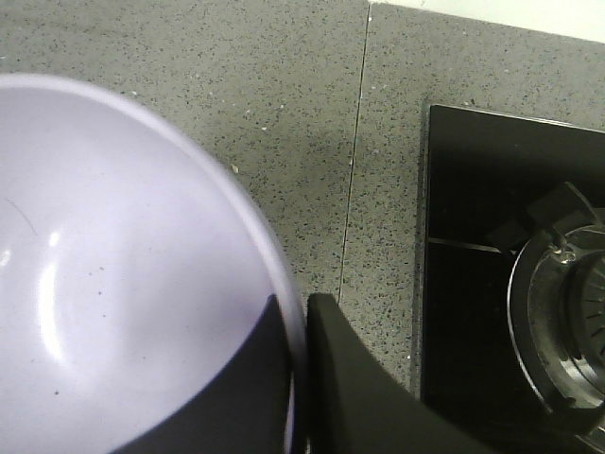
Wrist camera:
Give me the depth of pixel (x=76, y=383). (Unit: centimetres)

14.3

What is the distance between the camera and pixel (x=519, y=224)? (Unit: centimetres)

36.8

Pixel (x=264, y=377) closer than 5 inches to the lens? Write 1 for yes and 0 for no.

1

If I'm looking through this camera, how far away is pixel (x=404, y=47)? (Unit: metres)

0.433

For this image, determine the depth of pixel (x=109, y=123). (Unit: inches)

4.9

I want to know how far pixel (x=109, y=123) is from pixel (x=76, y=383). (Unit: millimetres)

80

